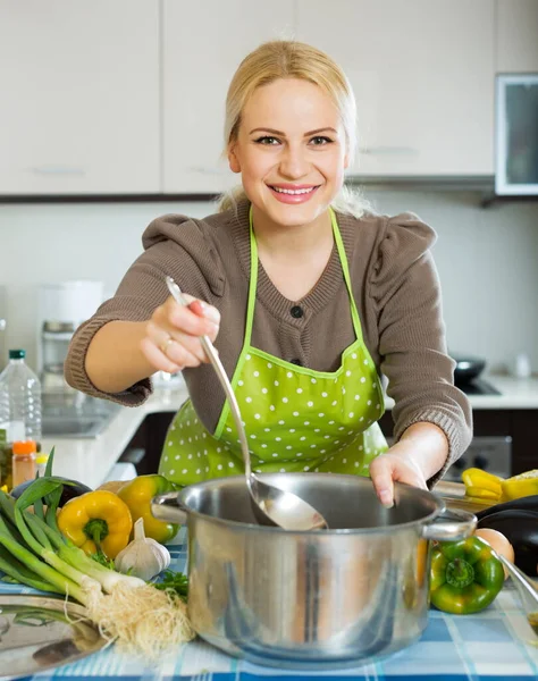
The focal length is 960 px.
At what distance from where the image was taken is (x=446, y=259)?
343 cm

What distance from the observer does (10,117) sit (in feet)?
9.97

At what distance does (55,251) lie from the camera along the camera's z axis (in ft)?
11.3

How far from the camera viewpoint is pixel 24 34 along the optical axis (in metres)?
3.03

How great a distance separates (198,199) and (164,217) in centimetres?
158

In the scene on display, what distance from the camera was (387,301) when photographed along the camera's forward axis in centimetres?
154

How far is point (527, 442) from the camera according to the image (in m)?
2.94

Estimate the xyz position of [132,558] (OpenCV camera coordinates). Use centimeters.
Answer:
(-16, 25, 112)

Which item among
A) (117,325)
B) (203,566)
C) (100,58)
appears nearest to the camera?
(203,566)

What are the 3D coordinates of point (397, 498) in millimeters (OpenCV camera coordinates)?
(136, 168, 1019)

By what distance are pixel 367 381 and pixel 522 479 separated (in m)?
0.31

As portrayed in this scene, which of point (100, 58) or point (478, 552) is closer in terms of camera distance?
point (478, 552)

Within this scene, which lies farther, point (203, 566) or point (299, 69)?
point (299, 69)

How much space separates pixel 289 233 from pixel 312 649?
836 mm

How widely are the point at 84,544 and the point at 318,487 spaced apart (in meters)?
0.33

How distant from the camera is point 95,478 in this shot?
1.95 meters

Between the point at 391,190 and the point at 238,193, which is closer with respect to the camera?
the point at 238,193

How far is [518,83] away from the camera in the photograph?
3.05 meters

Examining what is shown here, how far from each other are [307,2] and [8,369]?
1531 millimetres

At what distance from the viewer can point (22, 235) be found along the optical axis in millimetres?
3426

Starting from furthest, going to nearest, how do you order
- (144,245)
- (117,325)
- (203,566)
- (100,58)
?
(100,58)
(144,245)
(117,325)
(203,566)

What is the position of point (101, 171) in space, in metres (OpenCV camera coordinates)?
(-0.53, -0.54, 3.07)

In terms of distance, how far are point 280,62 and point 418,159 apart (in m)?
1.70
